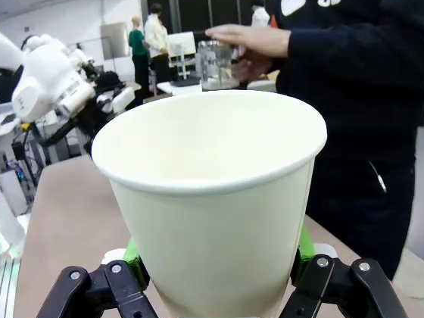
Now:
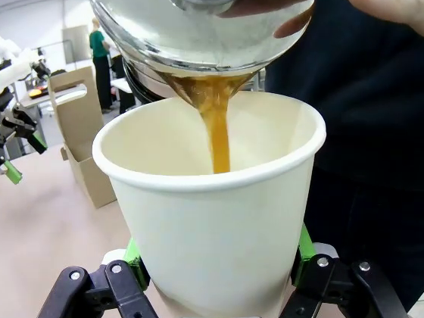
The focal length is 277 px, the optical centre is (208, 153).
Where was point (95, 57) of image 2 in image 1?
[135, 55]
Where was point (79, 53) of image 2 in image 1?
[117, 49]
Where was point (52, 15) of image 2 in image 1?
[91, 12]
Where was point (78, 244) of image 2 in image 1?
hidden
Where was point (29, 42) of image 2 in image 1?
[68, 38]
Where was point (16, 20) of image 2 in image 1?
[55, 16]
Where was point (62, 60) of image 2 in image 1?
[101, 56]
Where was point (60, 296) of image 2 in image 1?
on the gripper
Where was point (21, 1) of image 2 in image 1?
out of view
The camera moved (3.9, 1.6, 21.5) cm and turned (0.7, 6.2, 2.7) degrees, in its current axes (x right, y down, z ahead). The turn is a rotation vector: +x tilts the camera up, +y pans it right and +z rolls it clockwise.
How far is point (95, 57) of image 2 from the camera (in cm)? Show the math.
In image 1: (135, 55)
Lens distortion: too large to triangulate
Depth ≈ 423.3 cm
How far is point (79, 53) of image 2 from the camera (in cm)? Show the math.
In image 1: (117, 49)
Lens distortion: too large to triangulate
Depth ≈ 539.3 cm
